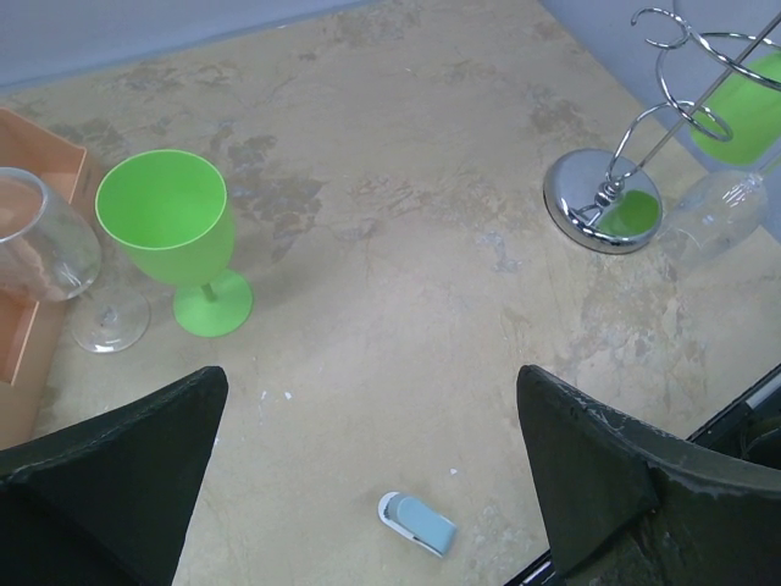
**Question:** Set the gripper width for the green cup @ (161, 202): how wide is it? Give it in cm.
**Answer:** About 7.3 cm.

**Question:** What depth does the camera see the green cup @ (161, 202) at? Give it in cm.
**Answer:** About 35.9 cm.

